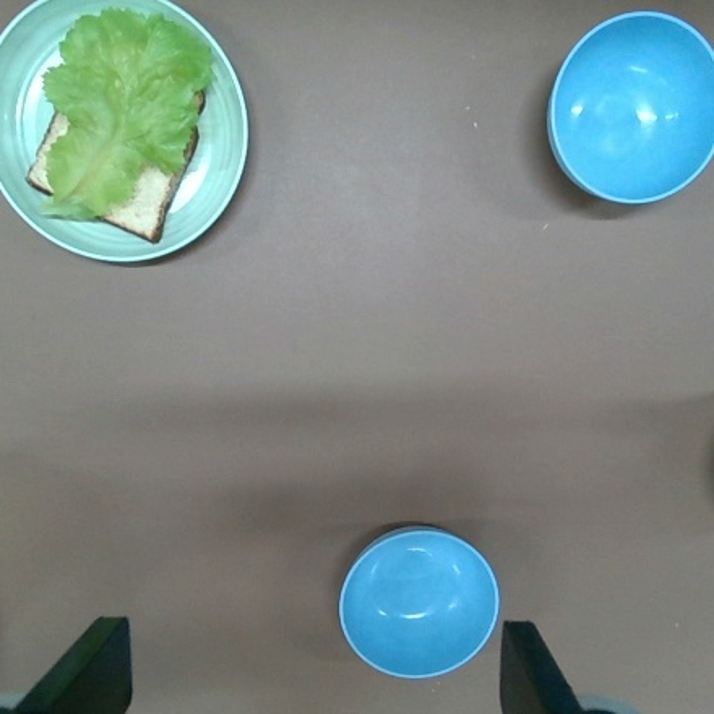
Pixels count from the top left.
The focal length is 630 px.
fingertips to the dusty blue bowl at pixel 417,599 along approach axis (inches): 15.5
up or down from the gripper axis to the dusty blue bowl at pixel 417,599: down
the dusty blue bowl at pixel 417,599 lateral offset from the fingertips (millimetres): 63 to the right
